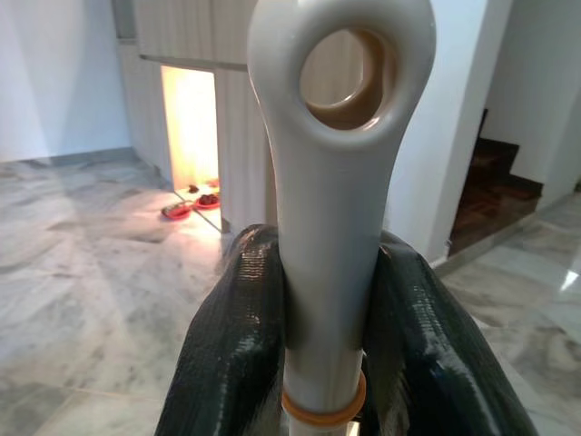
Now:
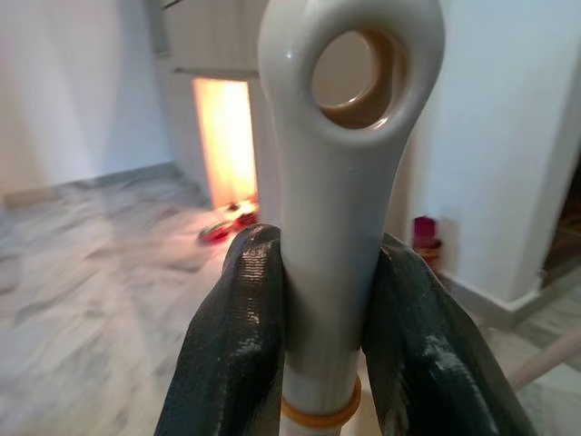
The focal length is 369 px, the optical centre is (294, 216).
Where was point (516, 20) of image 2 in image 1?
hidden
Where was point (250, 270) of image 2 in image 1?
on the gripper
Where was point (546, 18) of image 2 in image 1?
[451, 42]
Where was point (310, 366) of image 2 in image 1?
on the gripper
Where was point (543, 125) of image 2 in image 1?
[448, 123]
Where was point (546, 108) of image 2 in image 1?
[451, 110]
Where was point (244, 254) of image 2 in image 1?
on the gripper
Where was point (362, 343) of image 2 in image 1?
on the gripper
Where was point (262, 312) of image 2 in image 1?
on the gripper
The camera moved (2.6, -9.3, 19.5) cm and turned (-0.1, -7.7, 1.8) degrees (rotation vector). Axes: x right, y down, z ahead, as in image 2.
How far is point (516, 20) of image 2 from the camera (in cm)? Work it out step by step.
Same point in image 1: hidden, so can't triangulate
Depth by eye ≈ 86.4 cm
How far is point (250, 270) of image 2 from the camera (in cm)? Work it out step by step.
Same point in image 1: it moves with the camera, so can't triangulate
Depth by eye ≈ 6.7 cm
